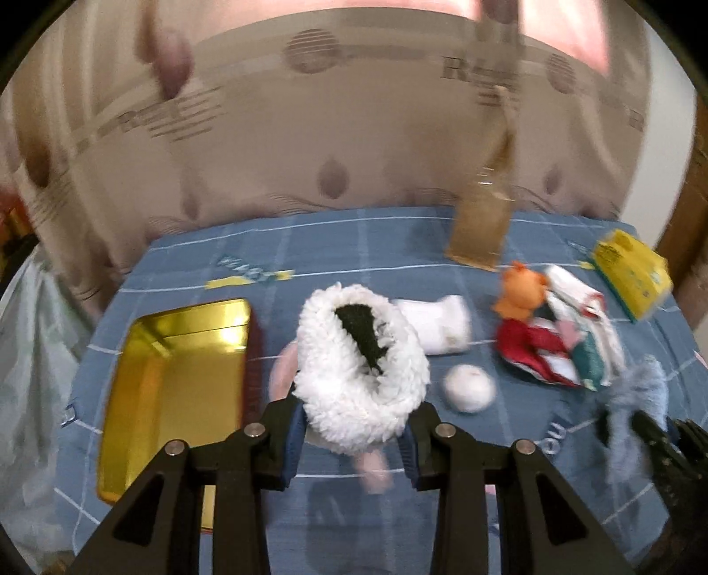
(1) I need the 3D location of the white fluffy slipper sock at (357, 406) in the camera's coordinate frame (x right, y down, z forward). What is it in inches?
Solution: [0.1, 1.5, 3.7]
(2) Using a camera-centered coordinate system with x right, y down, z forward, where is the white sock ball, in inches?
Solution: [4.1, 2.9, 8.3]
